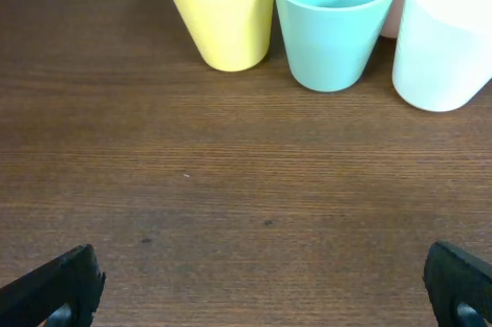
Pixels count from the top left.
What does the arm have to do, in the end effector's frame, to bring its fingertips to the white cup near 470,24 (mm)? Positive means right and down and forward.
[111, -48, 123]
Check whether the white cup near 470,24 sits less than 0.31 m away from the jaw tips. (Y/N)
Y.
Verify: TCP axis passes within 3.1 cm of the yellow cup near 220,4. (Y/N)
N.
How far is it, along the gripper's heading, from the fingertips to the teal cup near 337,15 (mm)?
127
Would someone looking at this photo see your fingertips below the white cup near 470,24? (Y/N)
Y.
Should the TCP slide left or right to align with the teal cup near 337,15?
right
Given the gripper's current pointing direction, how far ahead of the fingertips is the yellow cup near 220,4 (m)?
0.16
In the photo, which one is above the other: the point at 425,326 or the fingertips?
The fingertips.
